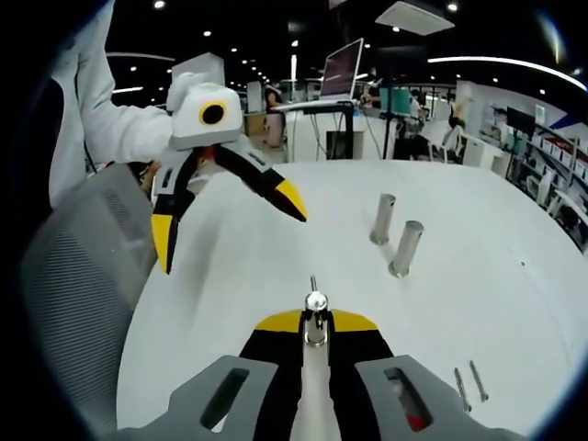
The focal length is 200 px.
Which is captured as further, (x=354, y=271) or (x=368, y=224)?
(x=368, y=224)

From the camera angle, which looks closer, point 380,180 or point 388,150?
point 380,180

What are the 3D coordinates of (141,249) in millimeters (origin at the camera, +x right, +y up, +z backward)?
(-255, -39, -218)

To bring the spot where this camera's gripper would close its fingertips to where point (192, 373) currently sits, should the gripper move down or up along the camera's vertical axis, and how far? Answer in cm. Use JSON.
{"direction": "down", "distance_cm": 6.8}

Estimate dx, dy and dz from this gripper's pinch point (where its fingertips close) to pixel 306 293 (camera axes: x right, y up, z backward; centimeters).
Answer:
(-0.4, -0.8, -6.2)

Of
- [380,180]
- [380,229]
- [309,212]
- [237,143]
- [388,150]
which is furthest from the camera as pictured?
[388,150]

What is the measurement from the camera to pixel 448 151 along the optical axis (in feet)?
7.965

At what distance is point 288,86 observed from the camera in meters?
4.150

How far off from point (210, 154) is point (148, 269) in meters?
0.200

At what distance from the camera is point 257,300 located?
0.595 ft

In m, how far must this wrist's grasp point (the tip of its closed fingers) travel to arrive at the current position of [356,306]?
0.066

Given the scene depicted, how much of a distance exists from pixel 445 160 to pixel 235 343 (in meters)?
2.493

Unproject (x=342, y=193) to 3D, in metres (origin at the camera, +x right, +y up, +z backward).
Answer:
(0.069, 0.060, -0.366)

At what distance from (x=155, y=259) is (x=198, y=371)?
20.6 cm

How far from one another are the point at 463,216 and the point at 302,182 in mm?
346

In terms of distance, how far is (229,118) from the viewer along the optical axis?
0.543 ft

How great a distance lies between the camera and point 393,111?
1409 millimetres

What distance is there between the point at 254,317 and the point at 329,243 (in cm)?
13.3

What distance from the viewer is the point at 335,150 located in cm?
196.7

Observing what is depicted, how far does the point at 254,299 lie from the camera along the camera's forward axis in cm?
18.2

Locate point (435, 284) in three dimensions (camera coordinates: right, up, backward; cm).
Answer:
(14.8, -6.9, -18.1)

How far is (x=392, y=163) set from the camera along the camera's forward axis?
521 millimetres

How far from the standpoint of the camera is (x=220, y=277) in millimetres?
205

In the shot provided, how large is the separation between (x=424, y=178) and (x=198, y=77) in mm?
523

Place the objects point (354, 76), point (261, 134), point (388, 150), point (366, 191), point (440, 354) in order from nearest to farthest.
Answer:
point (440, 354)
point (366, 191)
point (354, 76)
point (388, 150)
point (261, 134)

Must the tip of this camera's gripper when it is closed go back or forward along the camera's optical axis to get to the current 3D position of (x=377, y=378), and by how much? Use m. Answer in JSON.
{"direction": "back", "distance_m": 0.082}
